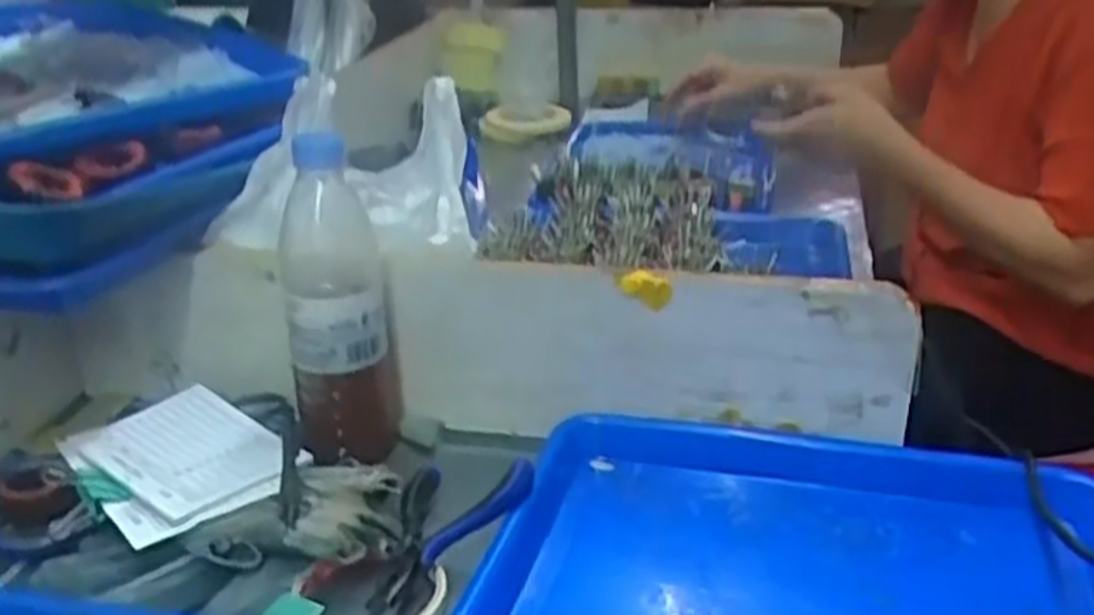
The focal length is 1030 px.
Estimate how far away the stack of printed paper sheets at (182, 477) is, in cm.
65.2
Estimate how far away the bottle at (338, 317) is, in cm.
65.9
